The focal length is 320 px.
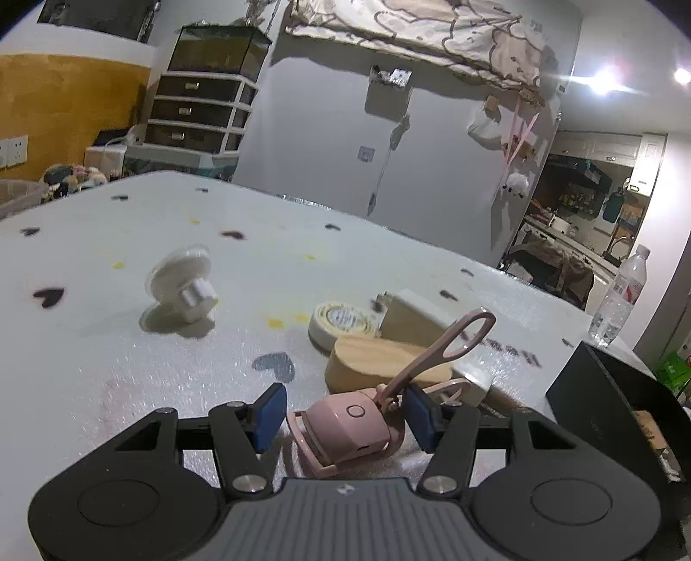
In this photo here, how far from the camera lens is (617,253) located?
71.78 inches

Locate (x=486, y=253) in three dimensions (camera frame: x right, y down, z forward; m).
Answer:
(0.570, -0.250, 1.197)

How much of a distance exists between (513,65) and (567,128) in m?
2.285

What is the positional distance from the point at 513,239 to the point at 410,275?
0.975 metres

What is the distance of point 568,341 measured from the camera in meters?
0.439

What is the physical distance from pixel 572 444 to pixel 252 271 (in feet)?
0.970

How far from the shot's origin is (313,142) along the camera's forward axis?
1.062 meters

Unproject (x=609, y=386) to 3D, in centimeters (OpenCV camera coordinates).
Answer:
(20.8, 5.6, 18.6)

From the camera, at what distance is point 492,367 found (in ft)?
0.956

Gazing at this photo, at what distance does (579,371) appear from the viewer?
23.1 centimetres

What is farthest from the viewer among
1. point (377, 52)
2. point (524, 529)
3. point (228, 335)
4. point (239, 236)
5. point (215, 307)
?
point (377, 52)

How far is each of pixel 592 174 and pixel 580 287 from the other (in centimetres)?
194.3

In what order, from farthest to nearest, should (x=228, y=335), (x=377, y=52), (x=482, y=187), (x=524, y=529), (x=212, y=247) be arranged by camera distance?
(x=482, y=187)
(x=377, y=52)
(x=212, y=247)
(x=228, y=335)
(x=524, y=529)

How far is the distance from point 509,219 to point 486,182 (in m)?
0.181

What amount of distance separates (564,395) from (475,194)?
41.23 inches

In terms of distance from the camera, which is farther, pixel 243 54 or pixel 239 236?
pixel 243 54

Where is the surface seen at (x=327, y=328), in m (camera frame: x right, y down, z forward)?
(-0.013, 0.010, 0.234)

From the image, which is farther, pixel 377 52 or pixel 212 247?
pixel 377 52

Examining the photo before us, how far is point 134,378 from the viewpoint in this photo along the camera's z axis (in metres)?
0.153

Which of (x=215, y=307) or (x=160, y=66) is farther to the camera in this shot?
(x=160, y=66)

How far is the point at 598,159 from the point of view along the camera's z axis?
1826mm

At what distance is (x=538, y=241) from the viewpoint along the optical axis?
108.3 cm

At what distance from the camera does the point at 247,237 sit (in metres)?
0.377
